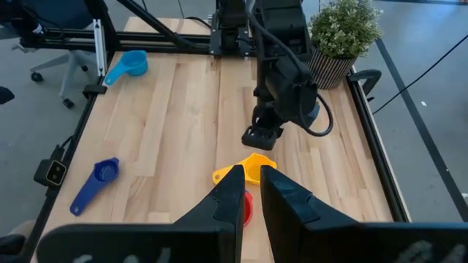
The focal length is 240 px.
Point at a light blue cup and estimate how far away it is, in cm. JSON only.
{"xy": [132, 65], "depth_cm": 67.9}
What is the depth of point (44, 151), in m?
1.44
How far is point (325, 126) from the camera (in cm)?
63.0
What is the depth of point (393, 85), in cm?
200.0
